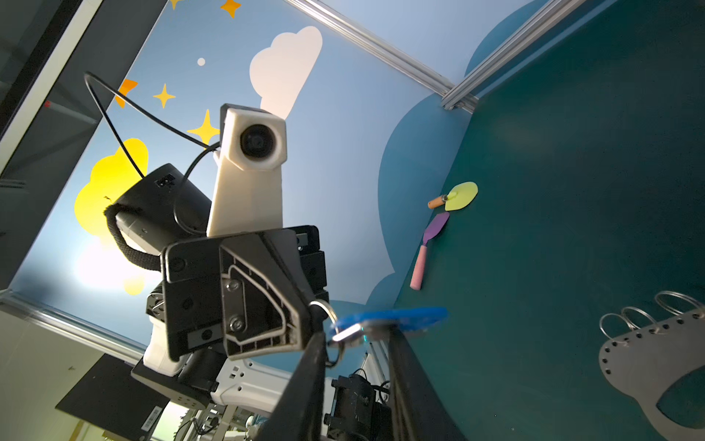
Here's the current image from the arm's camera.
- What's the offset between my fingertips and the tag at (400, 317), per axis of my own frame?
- 1.6 centimetres right, 2.0 centimetres up, 0.6 centimetres back
